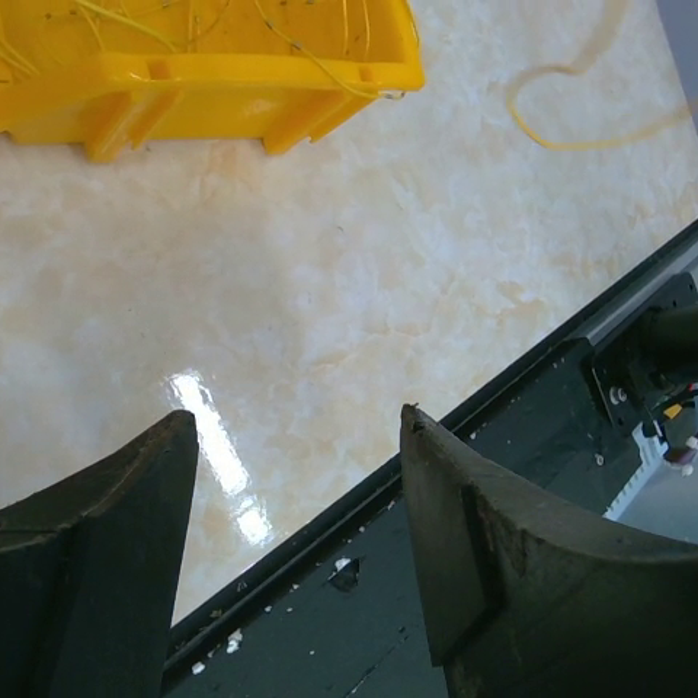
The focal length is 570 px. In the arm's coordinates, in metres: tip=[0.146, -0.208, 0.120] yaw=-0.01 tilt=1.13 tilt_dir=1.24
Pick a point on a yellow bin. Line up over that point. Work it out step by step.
Yellow bin: at (105, 76)
Where the gripper would land: (155, 431)
Offset right in the image ≈ -0.046 m
Offset up in the image ≈ 0.103 m
Image right, in the arm's axes = (cos(yaw), sin(yaw)) = (cos(-0.01), sin(-0.01)) = (1.000, -0.010)
Image up, in the arm's axes = (-sin(yaw), cos(yaw)) = (0.010, 1.000)
Move = offset right * image right + offset up * image up = -0.046 * (1.000, -0.010) + 0.103 * (0.010, 1.000) = (-0.045, 0.103) m
Goal = tip + move = (0.146, -0.208) + (-0.045, 0.103) = (0.101, -0.105) m
Distance to move = sqrt((-0.045)^2 + 0.103^2) = 0.112 m
Lined up already (within 0.02 m)? 0.112 >= 0.02, so no
